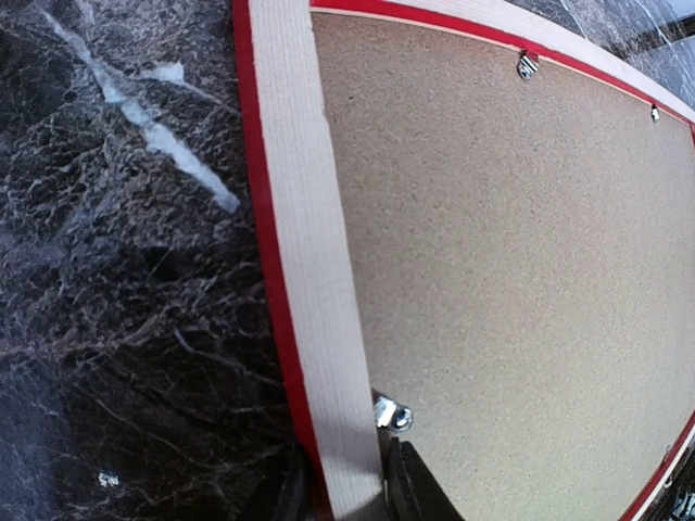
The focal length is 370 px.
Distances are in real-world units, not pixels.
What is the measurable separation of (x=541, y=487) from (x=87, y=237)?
0.198m

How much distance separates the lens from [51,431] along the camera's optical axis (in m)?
0.069

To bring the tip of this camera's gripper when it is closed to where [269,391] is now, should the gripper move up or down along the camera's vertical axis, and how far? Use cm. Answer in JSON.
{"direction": "up", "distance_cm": 2.0}

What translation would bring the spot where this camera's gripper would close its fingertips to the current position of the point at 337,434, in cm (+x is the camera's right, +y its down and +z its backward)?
(-0.3, -1.0, 0.4)

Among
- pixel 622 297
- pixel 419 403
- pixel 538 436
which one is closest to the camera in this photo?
pixel 419 403

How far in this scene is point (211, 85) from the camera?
8.7 cm

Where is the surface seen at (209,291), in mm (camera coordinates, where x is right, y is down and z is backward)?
(-32, 7, -88)

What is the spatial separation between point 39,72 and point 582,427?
0.252 meters

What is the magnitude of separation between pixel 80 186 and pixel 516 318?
0.141m

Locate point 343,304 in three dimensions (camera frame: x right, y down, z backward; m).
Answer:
(0.001, 0.010, -0.090)

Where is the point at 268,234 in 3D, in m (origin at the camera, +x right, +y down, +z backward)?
(-0.016, -0.006, -0.088)

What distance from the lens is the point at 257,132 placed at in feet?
0.281

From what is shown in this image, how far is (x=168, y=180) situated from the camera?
0.084 metres

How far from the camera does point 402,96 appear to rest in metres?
0.108

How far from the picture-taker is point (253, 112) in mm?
86

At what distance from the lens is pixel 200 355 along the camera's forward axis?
0.283ft

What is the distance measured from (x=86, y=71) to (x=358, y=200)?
0.084m

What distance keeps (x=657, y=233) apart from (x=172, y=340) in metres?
0.276

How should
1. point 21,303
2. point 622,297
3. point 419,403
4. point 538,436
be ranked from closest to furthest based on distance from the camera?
point 21,303 < point 419,403 < point 538,436 < point 622,297

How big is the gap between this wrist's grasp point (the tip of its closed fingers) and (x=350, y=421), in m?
0.013

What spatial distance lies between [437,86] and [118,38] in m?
0.100

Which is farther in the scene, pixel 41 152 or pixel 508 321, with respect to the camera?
pixel 508 321

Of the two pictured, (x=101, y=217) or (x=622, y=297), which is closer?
(x=101, y=217)

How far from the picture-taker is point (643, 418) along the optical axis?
0.181 metres

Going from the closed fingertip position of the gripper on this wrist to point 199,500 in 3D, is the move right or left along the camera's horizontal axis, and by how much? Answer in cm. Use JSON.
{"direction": "left", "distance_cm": 4.1}

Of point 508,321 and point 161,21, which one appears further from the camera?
point 508,321

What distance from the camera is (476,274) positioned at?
116mm
